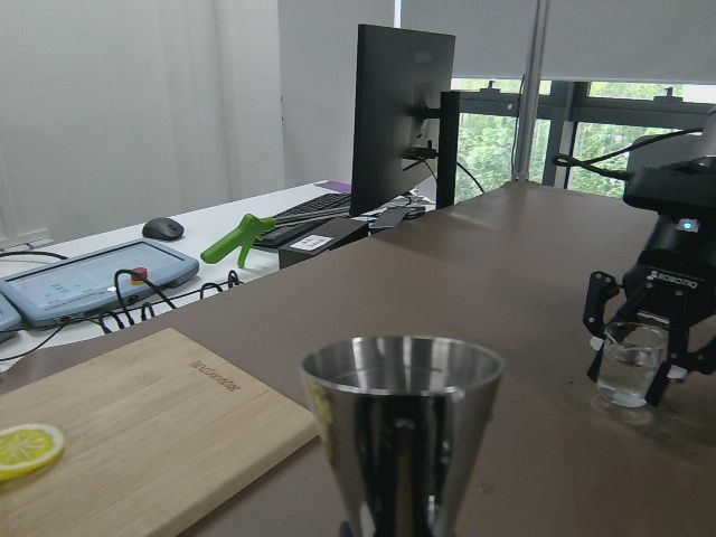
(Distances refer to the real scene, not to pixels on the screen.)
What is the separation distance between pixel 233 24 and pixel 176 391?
2.294 metres

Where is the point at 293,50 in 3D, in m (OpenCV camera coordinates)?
(-0.289, -0.981, 2.313)

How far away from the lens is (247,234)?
1014mm

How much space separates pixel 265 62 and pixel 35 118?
3.282 feet

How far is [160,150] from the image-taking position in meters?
2.666

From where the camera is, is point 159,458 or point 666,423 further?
point 666,423

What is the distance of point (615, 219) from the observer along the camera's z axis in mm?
1036

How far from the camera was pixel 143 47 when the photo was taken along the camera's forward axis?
8.093 ft

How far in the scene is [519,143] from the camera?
4.239ft

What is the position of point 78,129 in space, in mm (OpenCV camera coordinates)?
(-1258, -640, 2335)

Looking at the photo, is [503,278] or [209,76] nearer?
[503,278]

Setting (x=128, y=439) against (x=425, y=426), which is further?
(x=128, y=439)

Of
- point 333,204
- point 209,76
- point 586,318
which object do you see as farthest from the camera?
point 209,76

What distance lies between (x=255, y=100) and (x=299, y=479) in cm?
228.0

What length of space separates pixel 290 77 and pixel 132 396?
2114 mm

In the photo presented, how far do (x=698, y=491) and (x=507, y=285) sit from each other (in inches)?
14.84

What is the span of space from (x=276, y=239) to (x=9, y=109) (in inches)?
66.66

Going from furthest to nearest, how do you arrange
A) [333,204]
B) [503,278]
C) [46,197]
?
1. [46,197]
2. [333,204]
3. [503,278]

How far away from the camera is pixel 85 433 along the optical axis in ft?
1.368

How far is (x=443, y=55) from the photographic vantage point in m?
1.209

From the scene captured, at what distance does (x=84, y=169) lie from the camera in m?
2.401

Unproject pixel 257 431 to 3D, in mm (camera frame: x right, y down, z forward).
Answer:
(-82, 130, 422)

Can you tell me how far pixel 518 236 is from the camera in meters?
0.936
